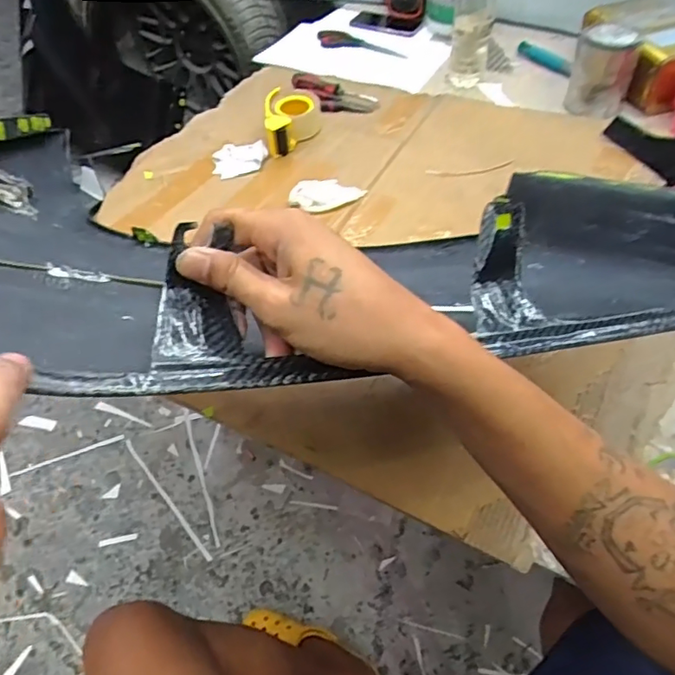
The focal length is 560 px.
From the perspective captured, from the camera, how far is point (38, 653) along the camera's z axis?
1.00m

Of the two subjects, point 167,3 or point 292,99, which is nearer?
point 292,99

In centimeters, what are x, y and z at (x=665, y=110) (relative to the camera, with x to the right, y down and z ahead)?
(62.0, -43.0, 105.6)

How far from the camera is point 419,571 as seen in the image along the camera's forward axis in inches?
42.38

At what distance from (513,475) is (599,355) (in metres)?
0.47

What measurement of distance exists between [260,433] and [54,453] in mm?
838

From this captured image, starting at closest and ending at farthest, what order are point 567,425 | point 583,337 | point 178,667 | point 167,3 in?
point 567,425 → point 583,337 → point 178,667 → point 167,3

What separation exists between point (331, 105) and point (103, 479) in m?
0.93

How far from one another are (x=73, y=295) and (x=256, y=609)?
821 millimetres

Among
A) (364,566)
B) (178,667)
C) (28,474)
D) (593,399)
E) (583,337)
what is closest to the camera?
(583,337)

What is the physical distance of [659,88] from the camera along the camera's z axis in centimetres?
103.1

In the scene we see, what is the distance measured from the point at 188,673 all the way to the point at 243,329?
451 millimetres

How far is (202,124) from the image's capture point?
1.10m

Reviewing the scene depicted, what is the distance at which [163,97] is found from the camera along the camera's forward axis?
1.82 metres

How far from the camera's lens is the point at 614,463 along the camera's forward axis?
0.27 m

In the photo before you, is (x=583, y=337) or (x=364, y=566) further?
(x=364, y=566)

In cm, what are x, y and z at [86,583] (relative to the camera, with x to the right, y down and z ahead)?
(-48.5, 47.5, 107.6)

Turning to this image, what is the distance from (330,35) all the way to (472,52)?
0.39 meters

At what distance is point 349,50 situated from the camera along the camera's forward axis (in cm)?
129.4

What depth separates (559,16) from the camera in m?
1.32

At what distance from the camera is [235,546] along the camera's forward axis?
111.4 cm

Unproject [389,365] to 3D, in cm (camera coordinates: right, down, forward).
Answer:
(2.5, 1.3, 26.8)
